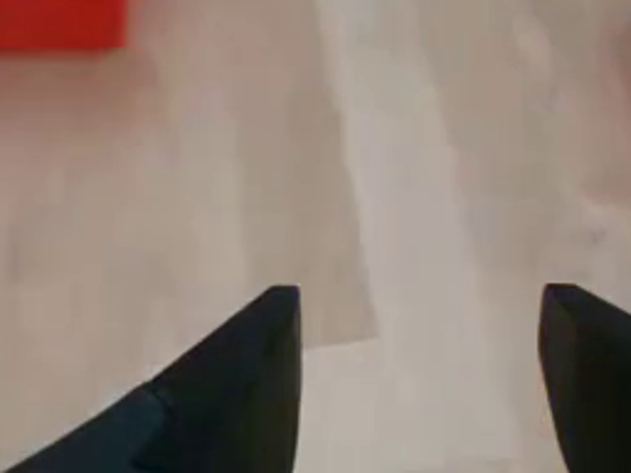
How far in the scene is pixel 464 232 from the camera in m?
0.336

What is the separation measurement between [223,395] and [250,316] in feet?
0.071

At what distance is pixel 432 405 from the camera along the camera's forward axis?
0.307 meters

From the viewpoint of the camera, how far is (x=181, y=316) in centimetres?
31.1

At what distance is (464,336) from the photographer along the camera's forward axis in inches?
12.53

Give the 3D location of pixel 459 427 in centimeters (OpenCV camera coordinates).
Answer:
(5.4, 7.1, 30.4)

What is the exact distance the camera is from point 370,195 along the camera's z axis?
33.8cm

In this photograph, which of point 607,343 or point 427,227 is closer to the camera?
point 607,343

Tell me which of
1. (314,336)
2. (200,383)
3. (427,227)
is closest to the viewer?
(200,383)

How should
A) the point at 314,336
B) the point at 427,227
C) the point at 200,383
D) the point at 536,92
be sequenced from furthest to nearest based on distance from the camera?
the point at 536,92 → the point at 427,227 → the point at 314,336 → the point at 200,383

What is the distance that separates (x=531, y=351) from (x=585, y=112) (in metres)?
0.121

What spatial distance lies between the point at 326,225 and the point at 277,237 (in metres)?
0.021

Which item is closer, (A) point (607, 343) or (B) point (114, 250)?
(A) point (607, 343)

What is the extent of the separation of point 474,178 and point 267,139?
0.091 m

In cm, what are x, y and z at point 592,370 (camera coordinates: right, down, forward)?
(3.0, 1.5, 8.8)

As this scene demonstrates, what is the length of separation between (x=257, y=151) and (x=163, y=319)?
0.082 metres

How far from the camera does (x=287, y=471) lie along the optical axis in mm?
96

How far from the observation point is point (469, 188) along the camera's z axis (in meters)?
0.344

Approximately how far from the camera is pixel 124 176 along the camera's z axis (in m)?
0.331

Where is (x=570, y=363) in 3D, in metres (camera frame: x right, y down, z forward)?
(0.030, 0.015, 0.094)

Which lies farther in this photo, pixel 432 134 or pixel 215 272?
pixel 432 134

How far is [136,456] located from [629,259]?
0.313 metres

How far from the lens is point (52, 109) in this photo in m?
0.340
